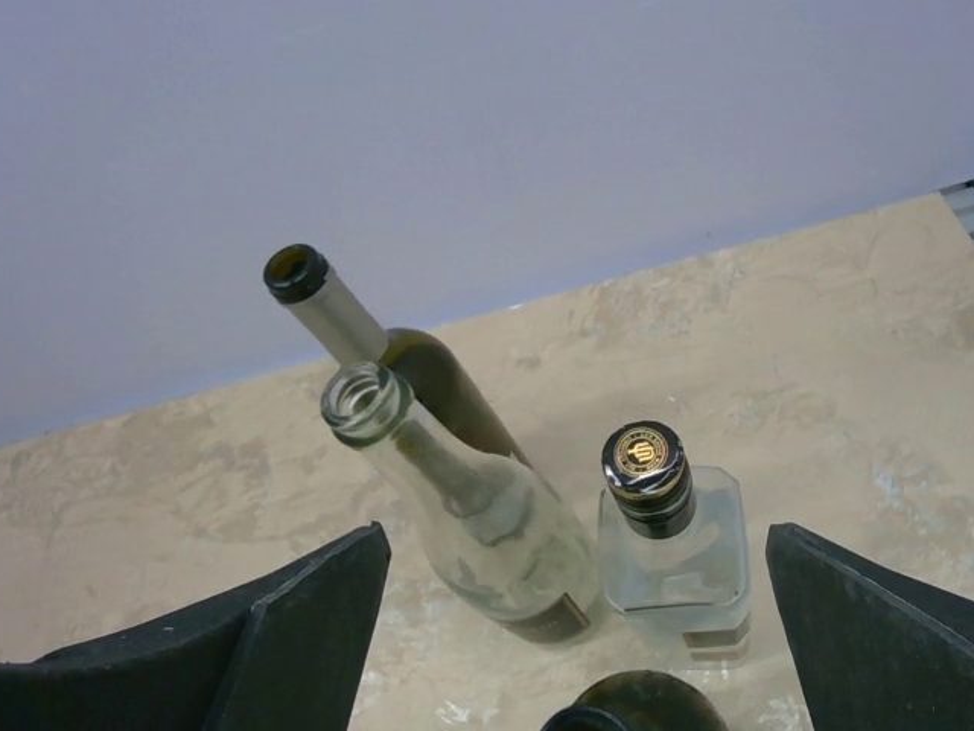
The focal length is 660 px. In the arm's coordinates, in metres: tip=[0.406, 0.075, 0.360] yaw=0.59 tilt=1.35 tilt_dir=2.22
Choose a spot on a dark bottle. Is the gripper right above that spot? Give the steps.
Dark bottle: pixel (303, 282)
Spot straight below the gripper: (668, 670)
Gap right in the image ≈ -0.136 m
Gap up in the image ≈ 0.147 m
Image right, in the arm's axes = (cos(yaw), sin(yaw)) = (cos(0.59), sin(0.59)) = (0.831, 0.556)
Image up, in the arm's axes = (-sin(yaw), cos(yaw)) = (-0.556, 0.831)
Move = gap right * image right + gap up * image up = -0.136 * (0.831, 0.556) + 0.147 * (-0.556, 0.831) = (-0.195, 0.047) m
Goal = tip + move = (0.406, 0.075) + (-0.195, 0.047) = (0.211, 0.122) m
Distance to move = sqrt((-0.195)^2 + 0.047^2) = 0.201 m
Lined up (within 0.02 m)? 0.201 >= 0.02, so no
